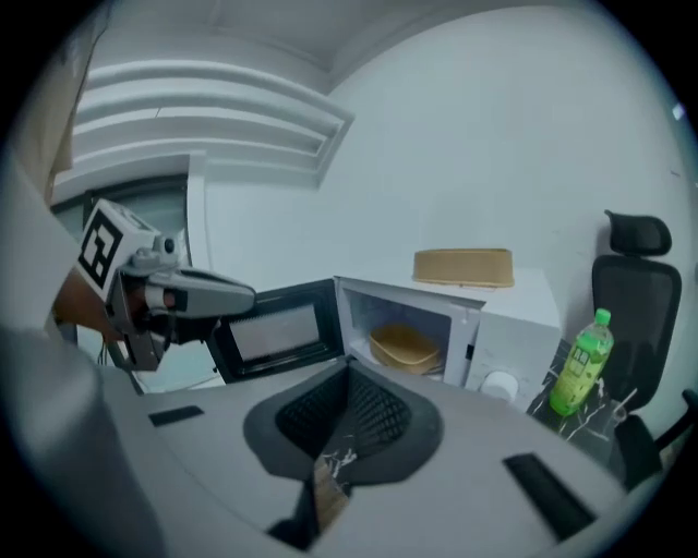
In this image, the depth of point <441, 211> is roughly 72.6 centimeters.
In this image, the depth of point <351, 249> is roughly 124.1 centimeters.
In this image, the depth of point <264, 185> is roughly 106.6 centimeters.
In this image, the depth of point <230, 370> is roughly 32.7 centimeters.
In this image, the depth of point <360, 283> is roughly 34.4 centimeters.
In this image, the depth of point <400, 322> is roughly 55.4 centimeters.
